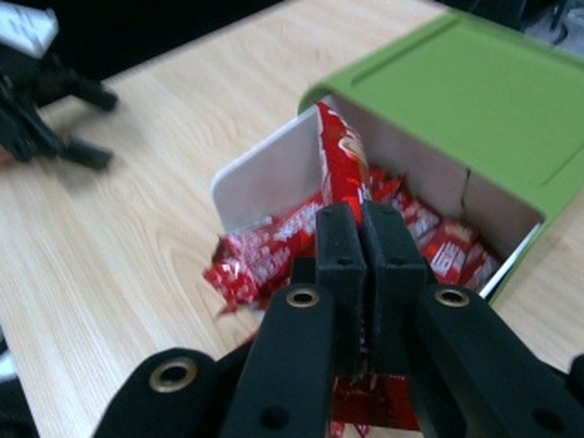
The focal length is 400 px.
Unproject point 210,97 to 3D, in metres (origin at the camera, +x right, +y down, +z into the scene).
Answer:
(-0.090, -0.135, 0.447)

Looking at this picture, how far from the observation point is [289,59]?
1.576ft

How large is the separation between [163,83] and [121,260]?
24.6 cm

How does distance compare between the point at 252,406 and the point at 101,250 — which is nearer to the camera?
the point at 252,406

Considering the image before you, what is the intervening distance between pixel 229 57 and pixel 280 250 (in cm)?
38.4

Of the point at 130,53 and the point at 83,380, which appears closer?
the point at 83,380

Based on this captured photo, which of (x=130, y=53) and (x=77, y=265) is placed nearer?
(x=77, y=265)

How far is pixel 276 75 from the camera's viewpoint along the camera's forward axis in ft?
1.51

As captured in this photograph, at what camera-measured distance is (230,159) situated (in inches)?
14.98

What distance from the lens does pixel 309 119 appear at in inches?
9.07

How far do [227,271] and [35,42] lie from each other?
26.3cm

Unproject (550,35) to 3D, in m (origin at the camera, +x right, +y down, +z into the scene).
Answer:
(1.031, -0.733, 1.514)

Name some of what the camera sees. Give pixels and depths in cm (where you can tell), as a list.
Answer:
- red snack packet [342, 165]
- green box [493, 86]: 21.3 cm
- white drawer [267, 172]: 22.9 cm

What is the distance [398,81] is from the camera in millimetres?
224

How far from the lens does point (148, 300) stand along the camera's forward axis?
0.968 feet

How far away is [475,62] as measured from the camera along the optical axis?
229 mm

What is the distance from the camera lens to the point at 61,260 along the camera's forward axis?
0.33 metres

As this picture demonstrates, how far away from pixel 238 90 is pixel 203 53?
0.10 metres
